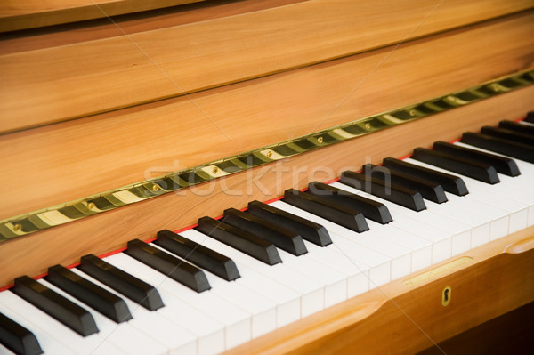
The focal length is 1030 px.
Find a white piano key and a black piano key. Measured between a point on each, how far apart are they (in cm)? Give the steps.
White piano key: pixel (193, 299), depth: about 81.0 cm
Black piano key: pixel (457, 165), depth: about 101.9 cm
Difference across the image: about 26.9 cm
Depth difference = 101.9 - 81.0 = 20.9 cm
Distance = sqrt(difference across the image^2 + depth difference^2) = sqrt(26.9^2 + 20.9^2) = 34.1 cm
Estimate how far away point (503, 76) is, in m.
1.141
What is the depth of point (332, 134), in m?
1.004
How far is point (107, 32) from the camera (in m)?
0.850
